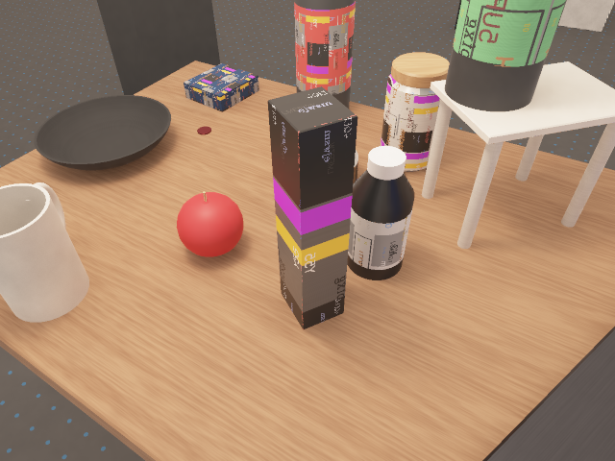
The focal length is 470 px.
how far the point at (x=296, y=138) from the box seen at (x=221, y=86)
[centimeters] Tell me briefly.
About 45.7cm, straight-line.
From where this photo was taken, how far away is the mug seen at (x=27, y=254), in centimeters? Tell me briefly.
Its depth is about 36.7cm.
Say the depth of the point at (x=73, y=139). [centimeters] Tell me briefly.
Maybe 62.6cm.
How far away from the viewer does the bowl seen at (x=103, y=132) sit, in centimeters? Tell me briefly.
Maybe 64.8cm.
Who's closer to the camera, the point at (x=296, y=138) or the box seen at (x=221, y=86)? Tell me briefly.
The closer one is the point at (x=296, y=138).
